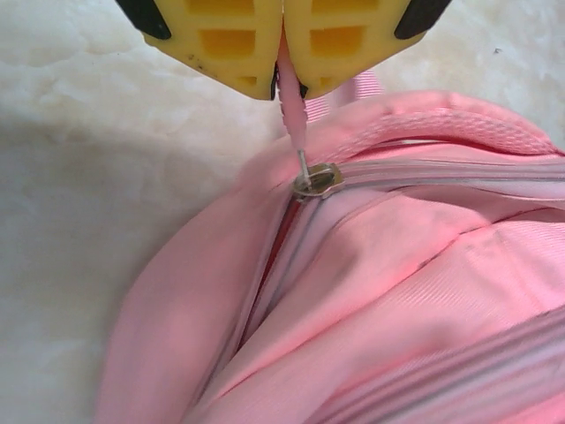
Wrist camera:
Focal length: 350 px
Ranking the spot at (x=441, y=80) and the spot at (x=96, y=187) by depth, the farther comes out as the spot at (x=441, y=80).
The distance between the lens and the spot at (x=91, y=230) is 6.3 inches.
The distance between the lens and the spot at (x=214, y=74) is 3.0 inches.
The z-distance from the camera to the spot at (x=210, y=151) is 6.9 inches.
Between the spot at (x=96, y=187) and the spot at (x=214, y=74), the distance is 4.4 inches.
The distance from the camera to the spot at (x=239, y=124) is 7.0 inches.
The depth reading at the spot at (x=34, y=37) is 5.8 inches.
